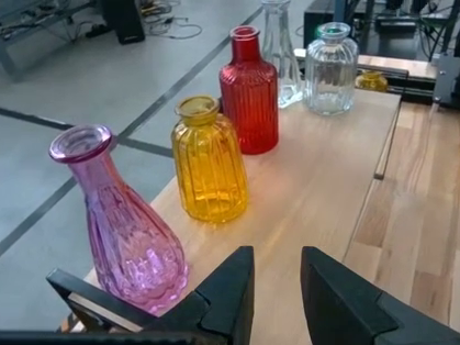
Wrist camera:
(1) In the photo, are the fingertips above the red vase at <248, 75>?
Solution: No.
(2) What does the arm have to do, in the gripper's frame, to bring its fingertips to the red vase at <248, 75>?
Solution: Left 1.2 centimeters, up 5.3 centimeters, forward 26.6 centimeters.
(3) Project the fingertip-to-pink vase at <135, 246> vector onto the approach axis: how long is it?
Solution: 11.8 centimeters.
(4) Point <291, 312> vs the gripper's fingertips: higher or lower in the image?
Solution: Lower.
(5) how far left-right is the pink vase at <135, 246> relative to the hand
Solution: Left 8.7 centimeters.
